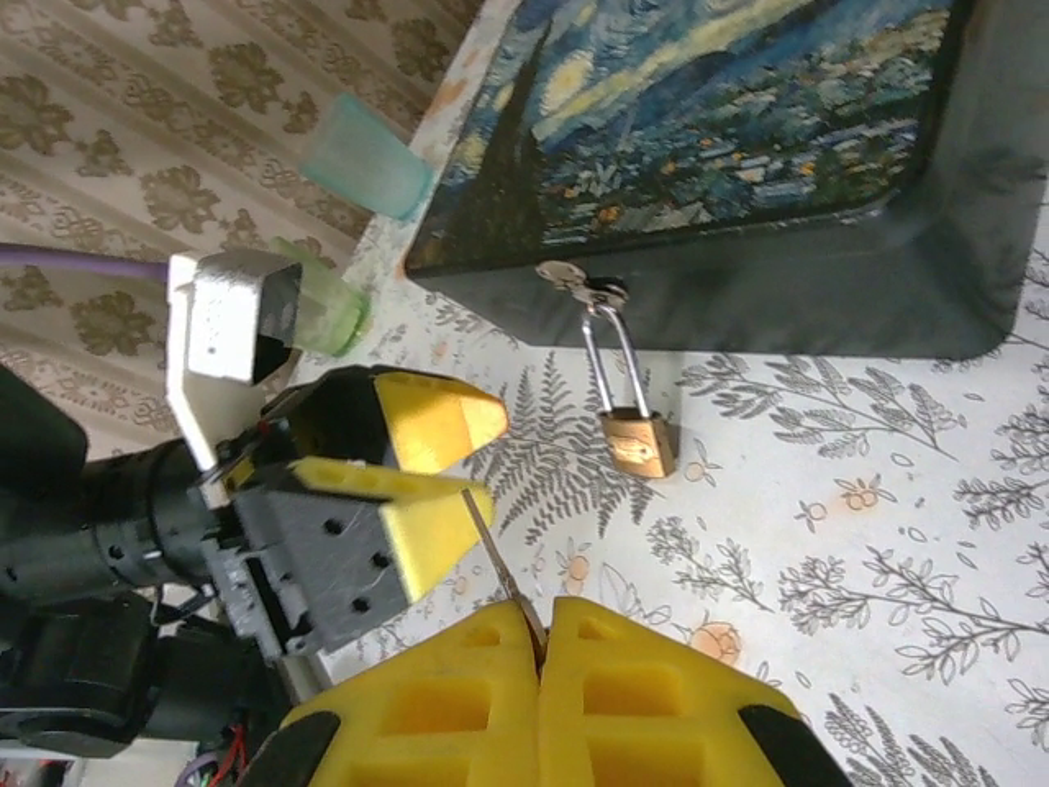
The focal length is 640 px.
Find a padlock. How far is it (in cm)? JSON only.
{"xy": [635, 430], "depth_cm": 25.2}
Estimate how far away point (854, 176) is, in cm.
14.8
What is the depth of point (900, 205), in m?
0.141
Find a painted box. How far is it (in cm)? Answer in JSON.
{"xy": [799, 176], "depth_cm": 16.0}
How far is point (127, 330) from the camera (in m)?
0.635
